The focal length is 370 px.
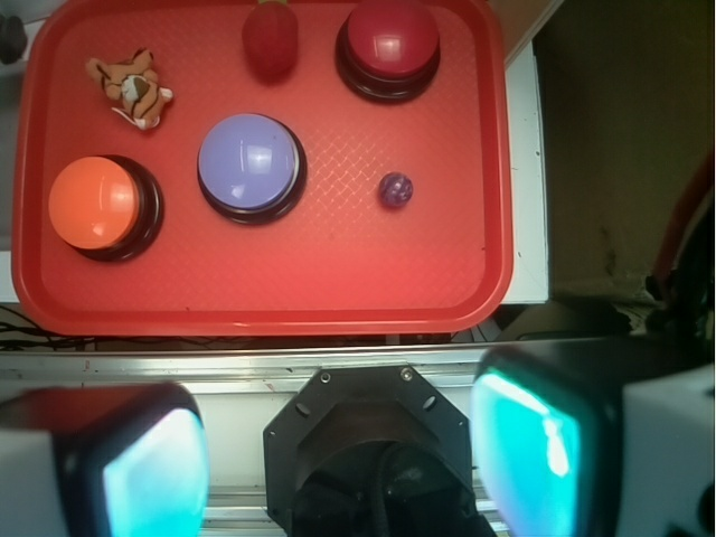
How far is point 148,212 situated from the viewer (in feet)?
0.932

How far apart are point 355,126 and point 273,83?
0.078 m

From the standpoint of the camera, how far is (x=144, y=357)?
0.936ft

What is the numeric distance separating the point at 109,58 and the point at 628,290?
48.9cm

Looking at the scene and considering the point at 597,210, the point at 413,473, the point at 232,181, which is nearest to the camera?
the point at 413,473

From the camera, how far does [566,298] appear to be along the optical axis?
323 mm

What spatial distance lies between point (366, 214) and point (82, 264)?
0.785 feet

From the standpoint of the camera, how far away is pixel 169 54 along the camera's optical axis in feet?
0.990

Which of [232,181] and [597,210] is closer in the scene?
[232,181]

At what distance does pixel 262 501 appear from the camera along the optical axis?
28.4 cm

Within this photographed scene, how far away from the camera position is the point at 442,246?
1.013 feet

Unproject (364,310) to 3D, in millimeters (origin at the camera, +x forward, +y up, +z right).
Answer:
(305, -30, 20)

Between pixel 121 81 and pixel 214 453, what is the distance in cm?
30.1

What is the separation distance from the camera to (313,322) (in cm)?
29.2

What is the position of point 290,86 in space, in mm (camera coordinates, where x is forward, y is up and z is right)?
(305, 157, -42)

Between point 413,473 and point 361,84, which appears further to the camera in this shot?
point 361,84

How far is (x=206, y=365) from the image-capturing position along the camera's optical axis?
0.926ft

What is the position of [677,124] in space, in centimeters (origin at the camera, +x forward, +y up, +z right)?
(22.5, 10.2, 23.0)

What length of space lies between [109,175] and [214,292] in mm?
118

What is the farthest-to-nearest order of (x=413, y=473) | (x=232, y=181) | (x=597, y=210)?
1. (x=597, y=210)
2. (x=232, y=181)
3. (x=413, y=473)

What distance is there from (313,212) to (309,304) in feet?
0.250

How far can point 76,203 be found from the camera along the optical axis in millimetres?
264
